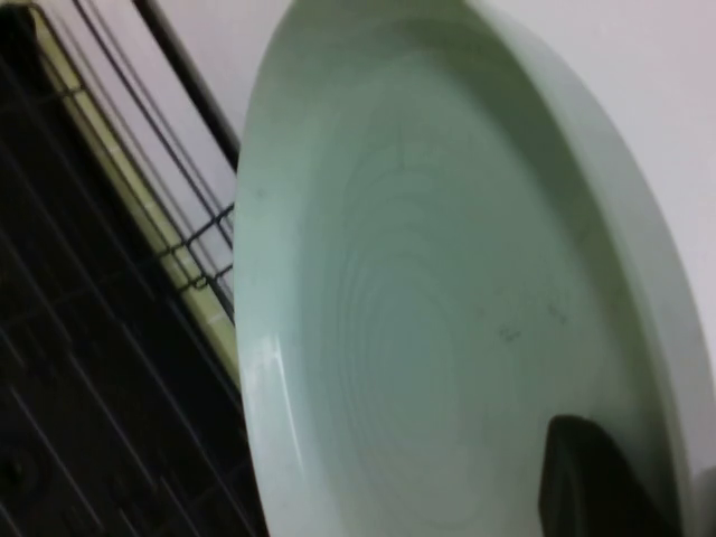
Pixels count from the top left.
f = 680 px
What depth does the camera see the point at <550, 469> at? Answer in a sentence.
I'd say 4.4 in.
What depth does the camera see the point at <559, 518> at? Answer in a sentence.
I'd say 4.2 in.
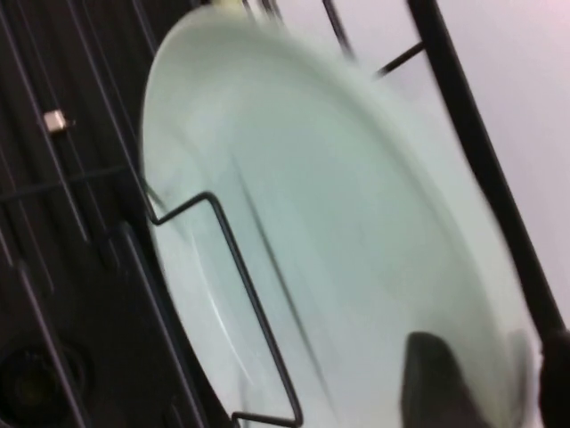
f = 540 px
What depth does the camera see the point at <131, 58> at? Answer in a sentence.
I'd say 10.8 in.
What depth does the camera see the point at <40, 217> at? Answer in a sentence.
I'd say 9.5 in.
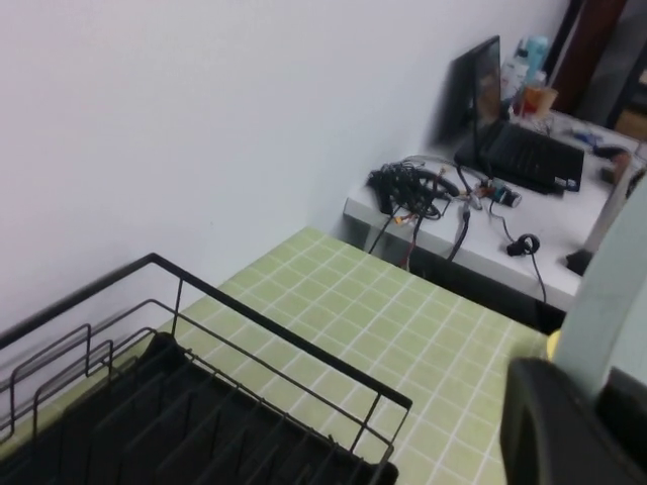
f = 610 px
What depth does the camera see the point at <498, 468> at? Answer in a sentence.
I'd say 25.8 in.
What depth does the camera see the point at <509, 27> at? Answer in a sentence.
I'd say 54.4 in.
